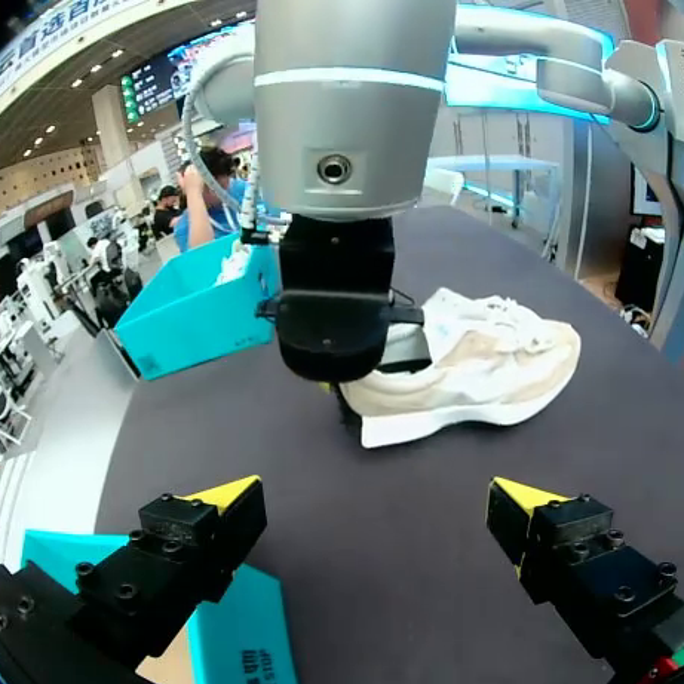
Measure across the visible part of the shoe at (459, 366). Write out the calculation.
Actual span ≈ 13.7 cm
Opposite edges: (447, 289), (468, 421)
Apparent span = √((468 - 447)² + (421 - 289)²) = 134 px
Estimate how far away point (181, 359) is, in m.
0.52
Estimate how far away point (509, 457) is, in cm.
32.2
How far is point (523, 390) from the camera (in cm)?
29.9
